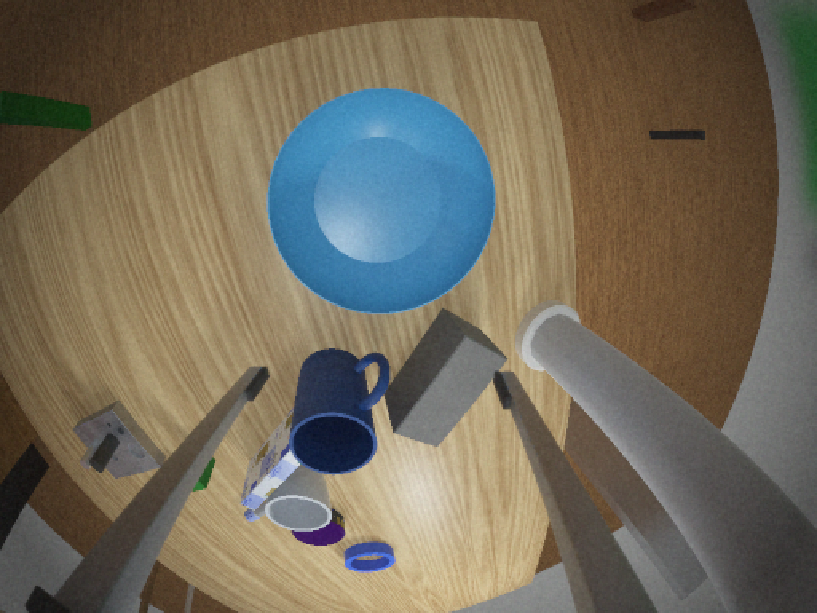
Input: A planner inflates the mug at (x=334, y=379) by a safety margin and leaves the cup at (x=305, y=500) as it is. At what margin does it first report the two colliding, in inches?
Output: 3.5 inches
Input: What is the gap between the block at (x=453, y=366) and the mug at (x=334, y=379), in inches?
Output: 1.0 inches
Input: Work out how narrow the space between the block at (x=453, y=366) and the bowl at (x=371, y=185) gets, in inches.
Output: 1.5 inches
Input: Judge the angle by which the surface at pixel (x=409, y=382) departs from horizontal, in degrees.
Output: 90 degrees
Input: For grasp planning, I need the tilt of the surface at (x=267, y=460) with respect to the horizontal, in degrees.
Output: 89 degrees
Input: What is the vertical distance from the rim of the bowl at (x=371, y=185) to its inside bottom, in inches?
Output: 1.9 inches
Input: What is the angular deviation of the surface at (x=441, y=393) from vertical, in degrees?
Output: 90 degrees
